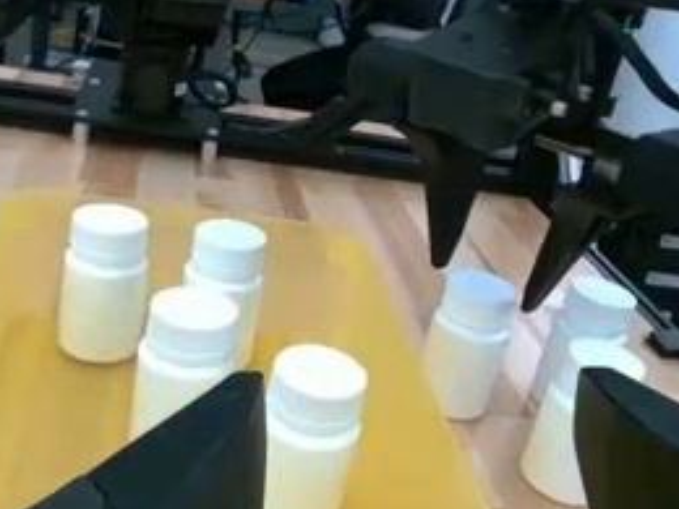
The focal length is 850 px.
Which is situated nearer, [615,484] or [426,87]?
[615,484]

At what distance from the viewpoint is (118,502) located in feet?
0.23

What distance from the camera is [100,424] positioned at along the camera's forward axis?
1.234 ft

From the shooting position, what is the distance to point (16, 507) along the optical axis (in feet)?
1.05

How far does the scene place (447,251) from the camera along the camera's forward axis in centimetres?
43.7

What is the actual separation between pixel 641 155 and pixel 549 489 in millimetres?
159

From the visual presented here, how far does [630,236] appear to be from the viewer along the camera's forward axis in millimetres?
837

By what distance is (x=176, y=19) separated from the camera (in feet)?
2.23

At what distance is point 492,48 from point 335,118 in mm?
446

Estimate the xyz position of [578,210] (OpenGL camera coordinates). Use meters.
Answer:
(0.104, 0.019, -0.365)

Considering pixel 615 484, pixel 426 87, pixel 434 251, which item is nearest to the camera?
pixel 615 484

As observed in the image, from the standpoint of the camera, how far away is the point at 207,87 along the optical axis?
0.78m

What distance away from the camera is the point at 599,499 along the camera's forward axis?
0.10m

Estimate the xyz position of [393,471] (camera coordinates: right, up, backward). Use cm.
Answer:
(2.2, -8.8, -34.5)

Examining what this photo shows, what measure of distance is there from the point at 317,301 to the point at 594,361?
6.29 inches

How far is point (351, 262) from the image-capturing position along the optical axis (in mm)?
452

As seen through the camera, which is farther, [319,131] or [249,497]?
[319,131]

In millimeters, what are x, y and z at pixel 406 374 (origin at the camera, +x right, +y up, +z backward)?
(28, -50, -349)

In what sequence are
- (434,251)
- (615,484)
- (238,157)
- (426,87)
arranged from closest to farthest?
(615,484) → (426,87) → (434,251) → (238,157)

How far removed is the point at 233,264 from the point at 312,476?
0.415ft

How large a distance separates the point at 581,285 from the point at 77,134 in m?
0.45

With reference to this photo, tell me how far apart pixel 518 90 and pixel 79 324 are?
9.21 inches
